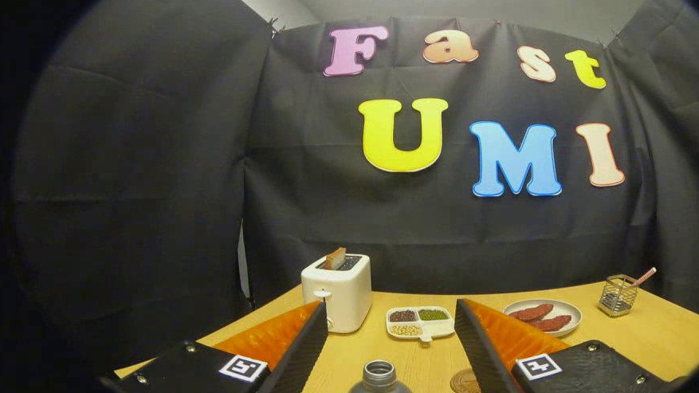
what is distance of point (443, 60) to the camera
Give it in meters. 0.878 meters
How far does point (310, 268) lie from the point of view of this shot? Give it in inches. 21.0 inches
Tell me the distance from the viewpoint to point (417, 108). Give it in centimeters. 87.5 centimeters
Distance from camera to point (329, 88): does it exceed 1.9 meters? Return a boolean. false
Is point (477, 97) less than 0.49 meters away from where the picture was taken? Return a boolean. false
